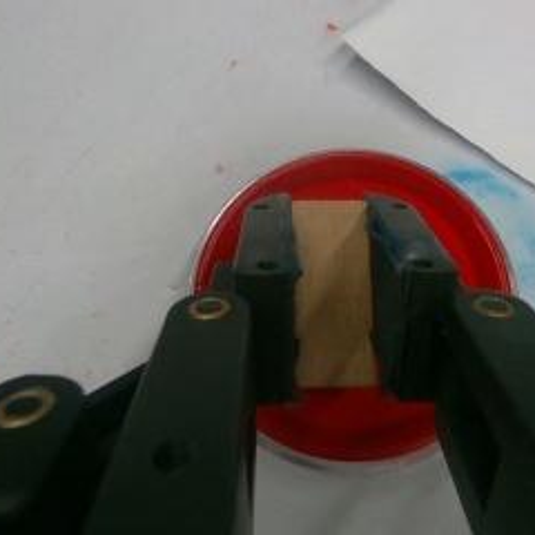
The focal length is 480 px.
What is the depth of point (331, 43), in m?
0.152
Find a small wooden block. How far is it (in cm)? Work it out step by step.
Position in the image: (333, 293)
Opposite edges: (329, 202), (337, 387)
Size in the image = sqrt((337 - 329)^2 + (387 - 202)^2) = 185 px
True size ≈ 3.8 cm
Depth = focal length * true size / size in the image = 480 * 3.8 / 185 = 9.9 cm
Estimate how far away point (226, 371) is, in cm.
6.3
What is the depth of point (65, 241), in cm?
13.6
